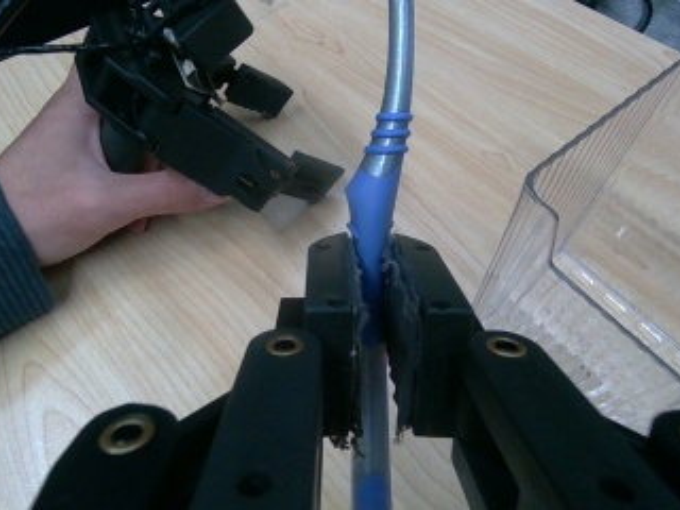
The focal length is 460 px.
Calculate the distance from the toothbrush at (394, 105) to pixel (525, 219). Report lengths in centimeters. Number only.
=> 7.4
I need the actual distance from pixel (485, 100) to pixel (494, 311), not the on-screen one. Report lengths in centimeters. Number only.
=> 18.5
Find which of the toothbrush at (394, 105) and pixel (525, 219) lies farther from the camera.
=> pixel (525, 219)
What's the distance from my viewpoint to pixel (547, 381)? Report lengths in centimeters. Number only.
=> 6.4
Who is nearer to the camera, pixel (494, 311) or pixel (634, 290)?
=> pixel (494, 311)
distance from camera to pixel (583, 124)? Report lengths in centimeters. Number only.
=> 31.3
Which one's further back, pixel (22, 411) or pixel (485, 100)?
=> pixel (485, 100)
